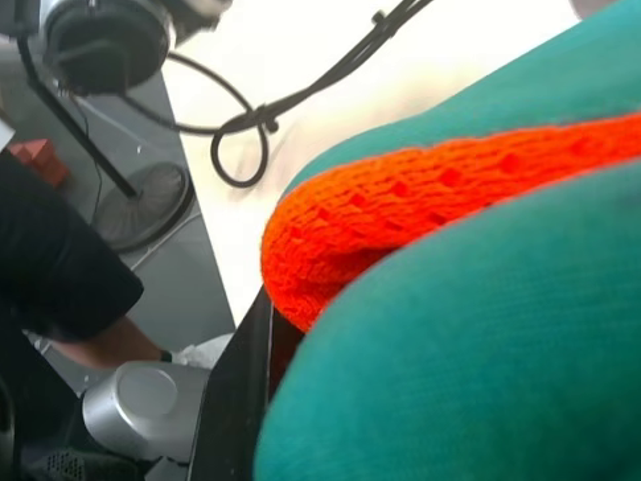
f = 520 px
[request] Find the distance between the surface at (206, 436) and the camera.
[reply] About 6.4 cm.
[request] In this photo, does the surface at (307, 241) lie less than 10 cm from the point the shot was taken from?
[reply] Yes.
[request] What distance is there between the surface at (201, 157) and the surface at (107, 48)?
[reply] About 18.4 cm.
[request] the surface at (107, 48) further than 15 cm from cam
[reply] Yes.
[request] Which one is closer to the lens, the surface at (140, 444) or the surface at (418, 373), in this image?
[reply] The surface at (418, 373).
